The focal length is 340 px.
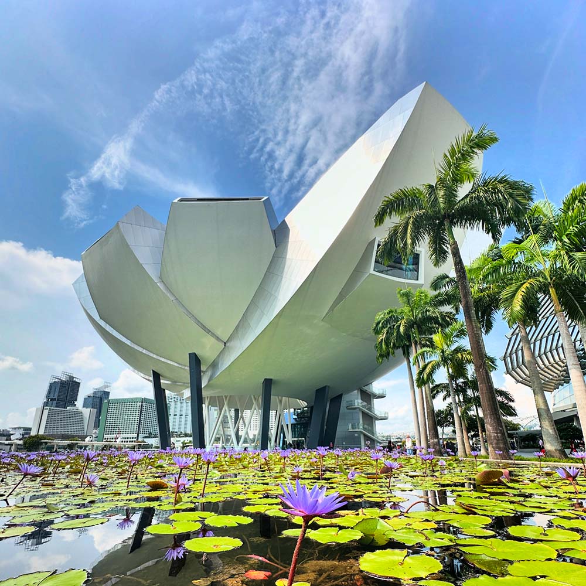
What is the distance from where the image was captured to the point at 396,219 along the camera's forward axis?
19.4m

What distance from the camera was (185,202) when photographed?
18.4m

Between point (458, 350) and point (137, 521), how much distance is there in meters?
21.0

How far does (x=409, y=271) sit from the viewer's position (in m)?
19.4

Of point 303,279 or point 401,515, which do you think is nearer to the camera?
point 401,515

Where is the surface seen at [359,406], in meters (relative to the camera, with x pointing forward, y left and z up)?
(45.66, -9.01, -15.36)

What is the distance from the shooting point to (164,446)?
25578 mm

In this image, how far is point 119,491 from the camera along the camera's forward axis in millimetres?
5469

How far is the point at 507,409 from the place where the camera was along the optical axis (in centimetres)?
2950

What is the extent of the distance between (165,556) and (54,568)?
2.29 feet

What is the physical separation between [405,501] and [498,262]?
462 inches

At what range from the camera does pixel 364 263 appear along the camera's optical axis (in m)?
18.6

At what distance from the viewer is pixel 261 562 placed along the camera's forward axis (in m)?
2.23

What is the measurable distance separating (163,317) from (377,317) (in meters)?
13.7

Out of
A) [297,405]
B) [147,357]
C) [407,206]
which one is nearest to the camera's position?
[407,206]

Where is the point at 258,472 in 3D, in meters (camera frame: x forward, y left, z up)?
(8.77, 0.89, -4.66)

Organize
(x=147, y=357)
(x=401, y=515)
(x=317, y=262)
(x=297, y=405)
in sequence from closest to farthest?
(x=401, y=515), (x=317, y=262), (x=147, y=357), (x=297, y=405)

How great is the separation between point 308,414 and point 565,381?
1221 inches

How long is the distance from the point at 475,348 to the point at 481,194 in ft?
17.3

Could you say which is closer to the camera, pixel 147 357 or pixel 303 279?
pixel 303 279

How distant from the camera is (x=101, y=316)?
24812 mm

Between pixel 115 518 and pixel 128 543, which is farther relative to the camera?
pixel 115 518

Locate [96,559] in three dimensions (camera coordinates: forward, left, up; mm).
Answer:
(2408, 1405, -1907)
